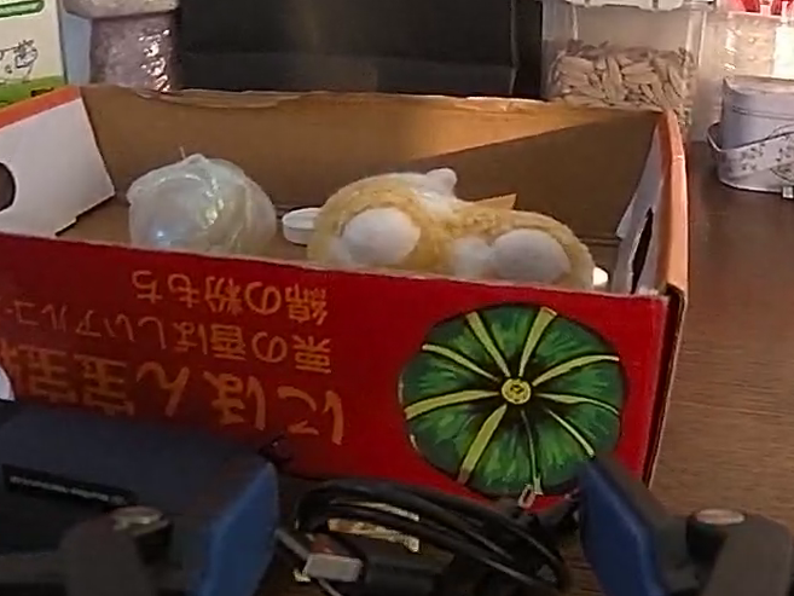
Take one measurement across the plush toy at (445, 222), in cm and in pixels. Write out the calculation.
True size ≈ 9.1 cm
Edges: (319, 211), (574, 235)
Size in the image = √((574 - 319)² + (235 - 211)²) = 256 px
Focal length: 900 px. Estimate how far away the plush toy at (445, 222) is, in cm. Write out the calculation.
Depth = focal length · true size / size in the image = 900 · 9.1 / 256 = 32.0 cm
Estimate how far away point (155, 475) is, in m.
0.191
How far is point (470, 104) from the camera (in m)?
0.435
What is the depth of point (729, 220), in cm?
49.0
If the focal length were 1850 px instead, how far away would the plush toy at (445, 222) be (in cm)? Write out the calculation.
Depth = focal length · true size / size in the image = 1850 · 9.1 / 256 = 65.8 cm
